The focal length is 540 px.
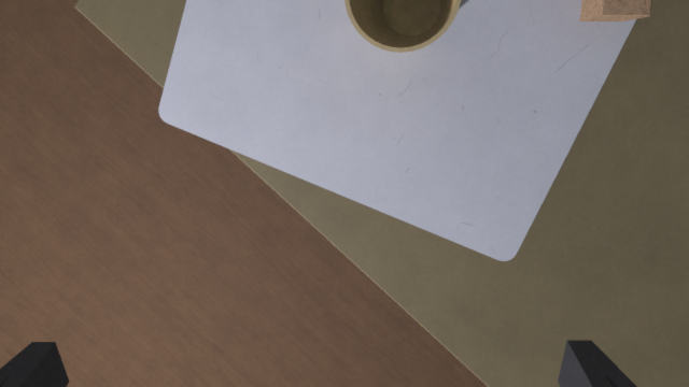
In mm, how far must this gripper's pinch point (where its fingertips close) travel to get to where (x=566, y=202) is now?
419

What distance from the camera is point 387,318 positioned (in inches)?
50.58

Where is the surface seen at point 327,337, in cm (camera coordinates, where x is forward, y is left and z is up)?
(132.6, 4.1, -35.6)

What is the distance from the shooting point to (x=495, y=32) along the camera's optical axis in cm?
44.8

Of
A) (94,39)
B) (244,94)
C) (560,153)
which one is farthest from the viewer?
(94,39)

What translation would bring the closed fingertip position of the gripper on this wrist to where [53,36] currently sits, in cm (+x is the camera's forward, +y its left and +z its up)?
(115.5, 67.8, 40.4)

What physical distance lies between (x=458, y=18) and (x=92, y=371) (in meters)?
1.453

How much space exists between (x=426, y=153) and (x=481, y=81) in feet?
0.255

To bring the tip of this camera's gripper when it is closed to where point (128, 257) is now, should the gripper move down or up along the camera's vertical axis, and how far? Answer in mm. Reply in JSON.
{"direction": "down", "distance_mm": 131}

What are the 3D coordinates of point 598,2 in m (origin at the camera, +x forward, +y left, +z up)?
(0.384, -0.182, 0.137)

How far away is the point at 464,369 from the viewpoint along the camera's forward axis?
4.203 ft

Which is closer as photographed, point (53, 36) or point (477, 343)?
point (477, 343)

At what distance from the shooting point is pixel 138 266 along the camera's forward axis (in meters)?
1.374

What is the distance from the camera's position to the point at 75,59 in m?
1.265

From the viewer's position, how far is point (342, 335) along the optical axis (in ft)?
4.322

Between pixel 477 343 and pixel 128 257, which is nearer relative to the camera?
pixel 477 343

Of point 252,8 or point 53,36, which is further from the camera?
point 53,36

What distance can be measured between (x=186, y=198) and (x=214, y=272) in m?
0.198

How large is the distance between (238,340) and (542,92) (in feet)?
3.676

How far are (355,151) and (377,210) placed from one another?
59 millimetres

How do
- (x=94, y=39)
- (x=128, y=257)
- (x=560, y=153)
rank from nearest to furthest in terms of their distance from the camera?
(x=560, y=153)
(x=94, y=39)
(x=128, y=257)

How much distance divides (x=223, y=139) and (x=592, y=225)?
0.347 metres

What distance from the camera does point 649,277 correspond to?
475 mm

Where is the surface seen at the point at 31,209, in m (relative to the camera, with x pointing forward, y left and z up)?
(1.389, 0.811, -0.040)

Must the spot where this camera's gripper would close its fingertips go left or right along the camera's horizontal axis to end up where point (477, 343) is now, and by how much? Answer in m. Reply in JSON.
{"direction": "right", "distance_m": 0.136}

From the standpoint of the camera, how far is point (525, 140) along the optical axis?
46.4 cm

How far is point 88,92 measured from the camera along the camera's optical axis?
128.0cm
